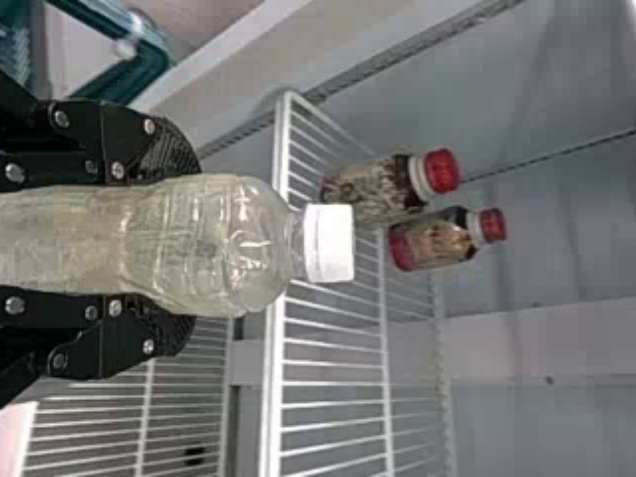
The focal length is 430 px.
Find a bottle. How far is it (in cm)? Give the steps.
Location: (195, 241)
Edge pixels: (165, 181), (165, 309)
Apparent span = 309 − 181 = 128 px
Actual span ≈ 4.5 cm
Distance = focal length × actual span / apparent span = 430 × 4.5 / 128 = 15.1 cm
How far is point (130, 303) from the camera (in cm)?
14.7
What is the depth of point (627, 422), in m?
0.478
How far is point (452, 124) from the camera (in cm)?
49.8
